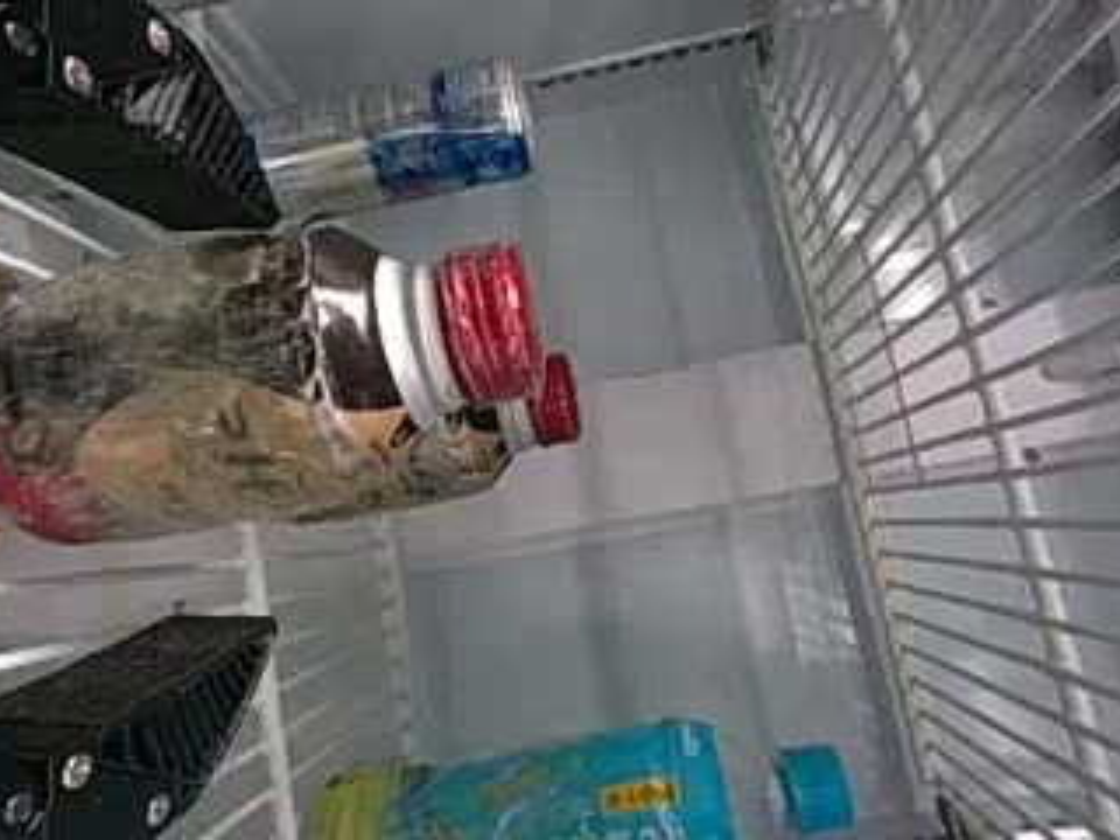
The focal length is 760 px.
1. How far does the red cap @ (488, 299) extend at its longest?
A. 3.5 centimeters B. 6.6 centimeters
A. 3.5 centimeters
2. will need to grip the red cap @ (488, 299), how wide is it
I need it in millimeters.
20 millimeters
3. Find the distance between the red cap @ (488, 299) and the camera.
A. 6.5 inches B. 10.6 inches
A. 6.5 inches
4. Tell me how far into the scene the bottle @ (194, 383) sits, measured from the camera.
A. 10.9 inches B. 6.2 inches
B. 6.2 inches
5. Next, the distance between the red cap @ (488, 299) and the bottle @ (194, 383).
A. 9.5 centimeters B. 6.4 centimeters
B. 6.4 centimeters
